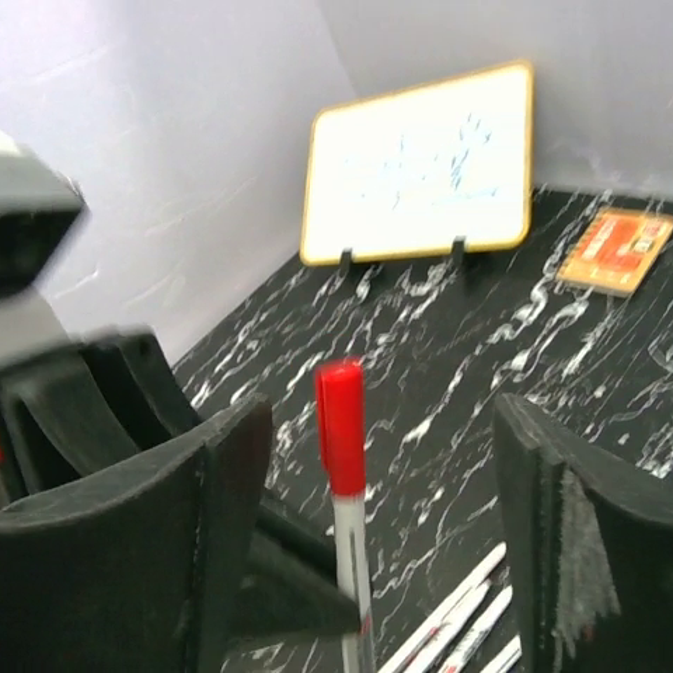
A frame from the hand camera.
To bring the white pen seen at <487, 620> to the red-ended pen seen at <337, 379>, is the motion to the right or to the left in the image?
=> Left
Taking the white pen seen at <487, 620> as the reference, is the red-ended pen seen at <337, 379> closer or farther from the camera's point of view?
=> Closer
